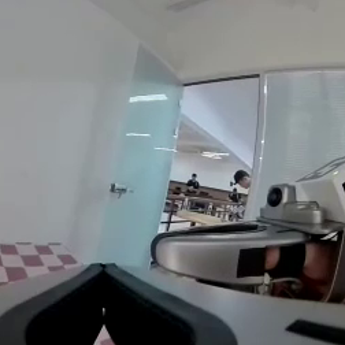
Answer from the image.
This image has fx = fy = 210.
Q1. How far into the scene is point (x=151, y=230), counting from the camera? Measure in feet.
A1. The depth is 7.4 feet.

Q2. Relative to the camera, is point (x=170, y=167) nearer than point (x=256, y=170)? Return a boolean.
A2. false

Q3. How far is point (x=170, y=167) away from point (x=256, y=170)? Measure in feet.
A3. Somewhere around 3.0 feet.

Q4. In this picture, how far from the camera is point (x=41, y=130)? Measure in feet.
A4. The camera is 3.9 feet from point (x=41, y=130).

Q5. what depth is point (x=74, y=128) at
Measure in feet.
A5. Its depth is about 4.6 feet.

